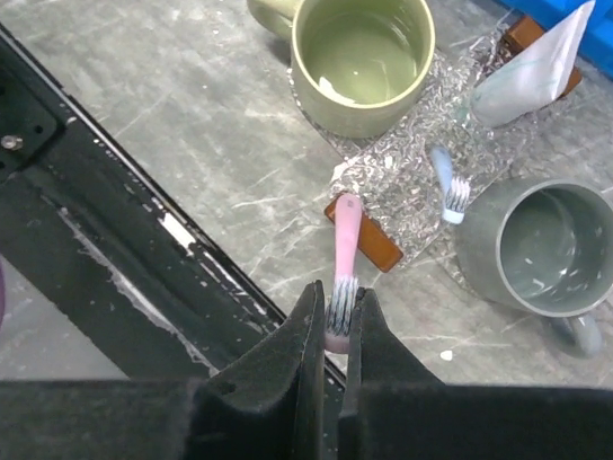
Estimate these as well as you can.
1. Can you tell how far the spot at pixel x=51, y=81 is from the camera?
Roughly 41.1 cm.
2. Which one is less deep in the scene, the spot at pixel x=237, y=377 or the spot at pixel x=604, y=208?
The spot at pixel x=237, y=377, by the look of it.
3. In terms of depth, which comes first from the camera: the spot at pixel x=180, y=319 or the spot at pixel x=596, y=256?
The spot at pixel x=596, y=256 is closer.
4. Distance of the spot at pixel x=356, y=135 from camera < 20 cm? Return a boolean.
False
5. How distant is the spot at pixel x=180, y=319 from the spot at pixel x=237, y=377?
approx 34.4 cm
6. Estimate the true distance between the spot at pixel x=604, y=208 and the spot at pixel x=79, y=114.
I'd say 40.0 cm.
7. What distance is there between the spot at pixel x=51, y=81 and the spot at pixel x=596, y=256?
Straight line: 44.1 cm.
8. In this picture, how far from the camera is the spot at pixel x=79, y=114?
Approximately 41.1 cm.
